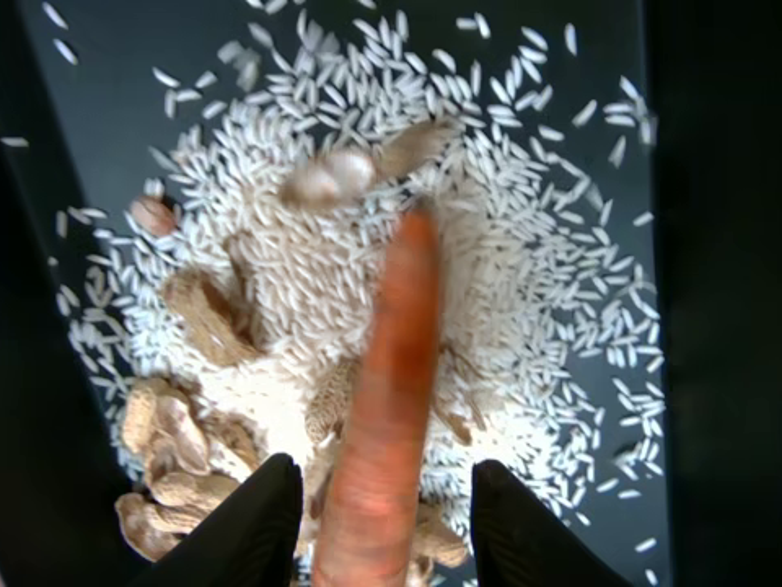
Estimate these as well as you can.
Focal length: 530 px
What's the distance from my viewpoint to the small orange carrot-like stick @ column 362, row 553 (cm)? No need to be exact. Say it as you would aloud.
Thirteen centimetres
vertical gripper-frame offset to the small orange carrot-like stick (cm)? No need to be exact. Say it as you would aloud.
Four centimetres down
